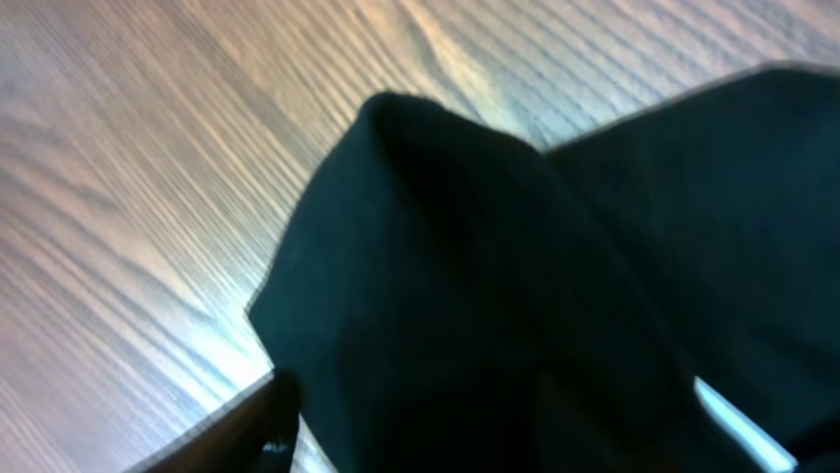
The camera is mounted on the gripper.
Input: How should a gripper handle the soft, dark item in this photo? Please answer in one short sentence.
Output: It should pinch a fold or an edge of the material and lift it slowly to avoid snagging or bunching.
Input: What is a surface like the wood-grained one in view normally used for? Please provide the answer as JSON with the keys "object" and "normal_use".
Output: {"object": "wood-grained surface", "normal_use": "supporting items placed on it"}
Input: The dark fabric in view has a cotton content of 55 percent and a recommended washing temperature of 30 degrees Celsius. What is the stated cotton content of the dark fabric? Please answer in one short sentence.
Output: The stated cotton content of the dark fabric is 55 percent.
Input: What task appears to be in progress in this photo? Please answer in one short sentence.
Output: A gripper appears to be handling a piece of dark cloth on a wooden surface.
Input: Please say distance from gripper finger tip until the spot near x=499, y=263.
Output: 3.2 inches
